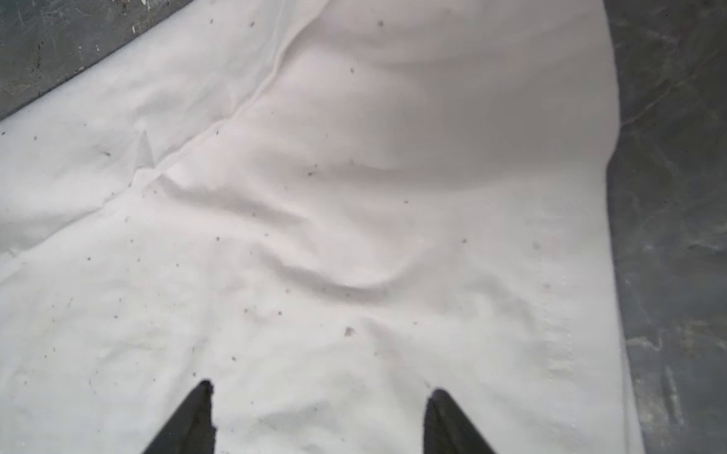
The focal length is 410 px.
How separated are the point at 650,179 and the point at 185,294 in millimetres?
214

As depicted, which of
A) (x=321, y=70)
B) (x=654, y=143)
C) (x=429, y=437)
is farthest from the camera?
(x=321, y=70)

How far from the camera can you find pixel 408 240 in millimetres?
181

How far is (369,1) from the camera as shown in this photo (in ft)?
0.554

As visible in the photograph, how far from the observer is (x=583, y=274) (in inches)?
6.53

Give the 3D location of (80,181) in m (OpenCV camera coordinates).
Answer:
(-0.169, -0.026, 0.229)

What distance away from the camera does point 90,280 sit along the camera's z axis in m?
0.241

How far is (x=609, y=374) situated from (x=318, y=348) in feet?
0.383

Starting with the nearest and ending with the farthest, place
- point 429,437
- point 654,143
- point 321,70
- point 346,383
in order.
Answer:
point 429,437 < point 654,143 < point 321,70 < point 346,383

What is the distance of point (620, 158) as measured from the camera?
0.512 ft

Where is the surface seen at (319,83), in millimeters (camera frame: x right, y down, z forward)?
(-21, -62, 180)

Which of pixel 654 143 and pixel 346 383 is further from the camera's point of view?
pixel 346 383

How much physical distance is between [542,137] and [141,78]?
7.84 inches

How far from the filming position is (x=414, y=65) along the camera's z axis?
0.168 meters

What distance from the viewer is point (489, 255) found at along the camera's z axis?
0.173 m

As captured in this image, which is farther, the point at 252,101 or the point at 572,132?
the point at 252,101

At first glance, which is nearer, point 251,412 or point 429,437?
point 429,437

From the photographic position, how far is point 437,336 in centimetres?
18.5

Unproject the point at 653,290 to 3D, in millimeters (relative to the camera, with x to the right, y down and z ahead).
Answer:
(102, 19, 161)

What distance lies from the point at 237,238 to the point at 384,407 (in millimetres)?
100

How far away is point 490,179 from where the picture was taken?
0.552 ft

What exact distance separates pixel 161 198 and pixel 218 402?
4.17 inches

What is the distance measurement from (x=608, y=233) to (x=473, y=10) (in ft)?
0.306
